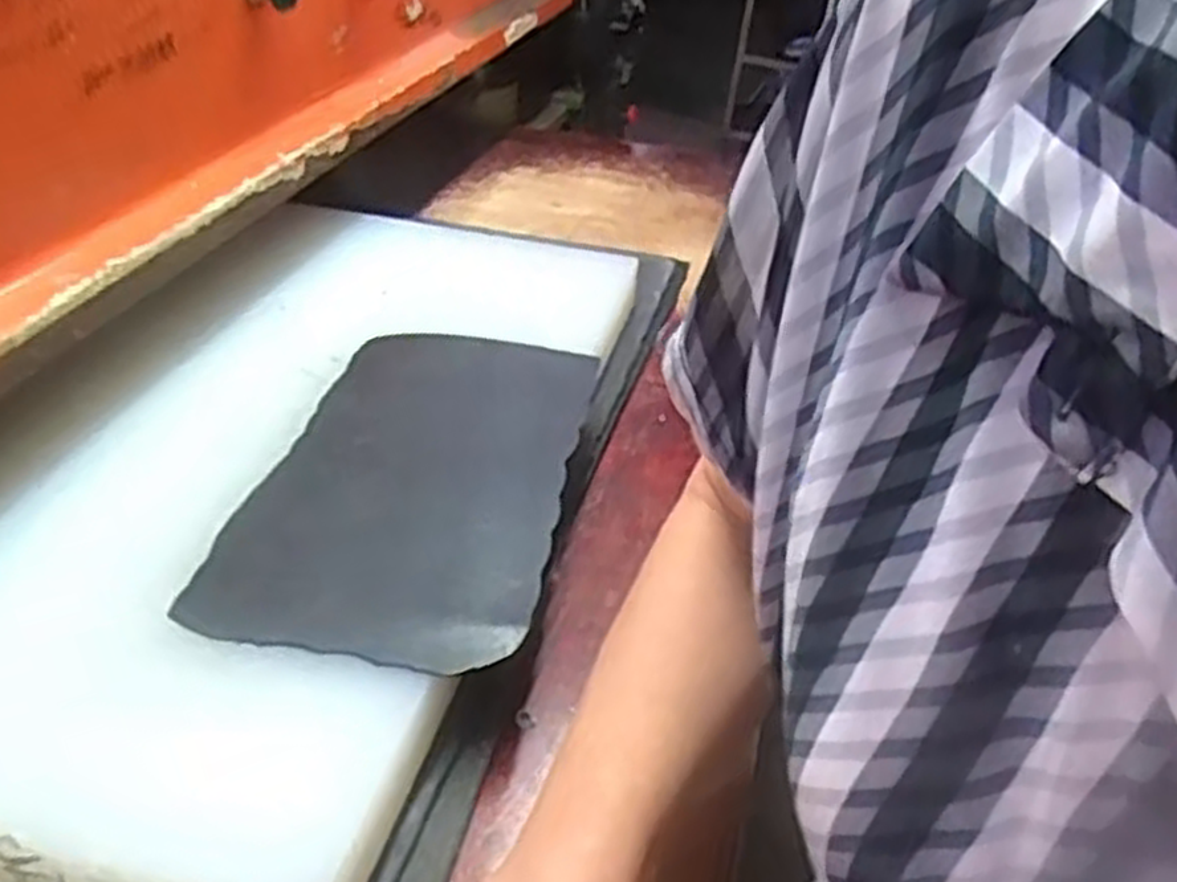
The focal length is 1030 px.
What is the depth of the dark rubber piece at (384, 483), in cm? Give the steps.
Opposite edges: (424, 333), (342, 654)
Physical span ≈ 18.9 cm
Apparent span = √((424 − 342)² + (654 − 333)²) = 331 px
Depth = focal length × physical span / apparent span = 1030 × 18.9 / 331 = 58.8 cm
